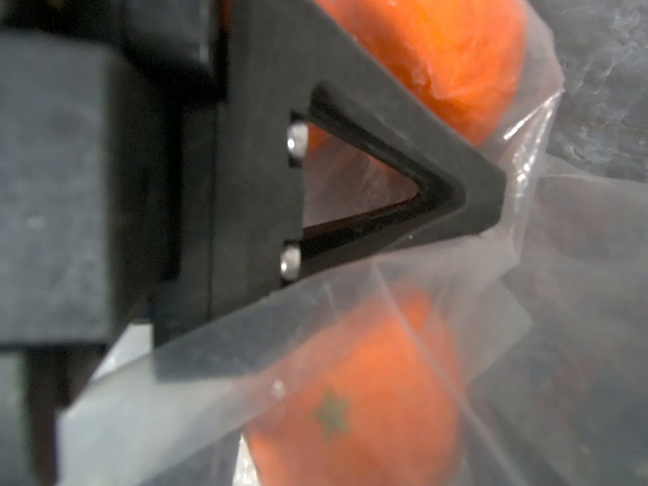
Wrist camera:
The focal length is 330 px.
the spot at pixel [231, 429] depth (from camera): 3.0 inches
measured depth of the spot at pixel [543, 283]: 4.5 inches
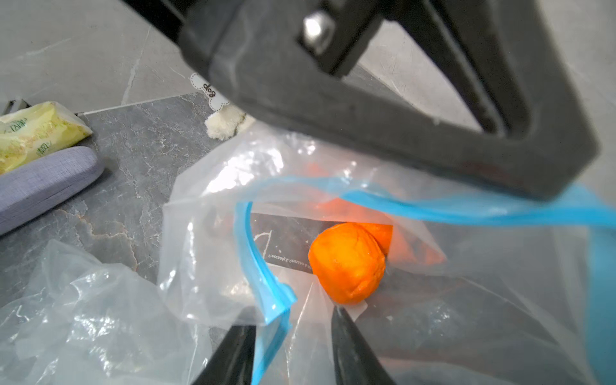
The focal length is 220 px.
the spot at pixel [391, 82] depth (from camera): 20.1 inches
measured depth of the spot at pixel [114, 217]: 10.6 inches
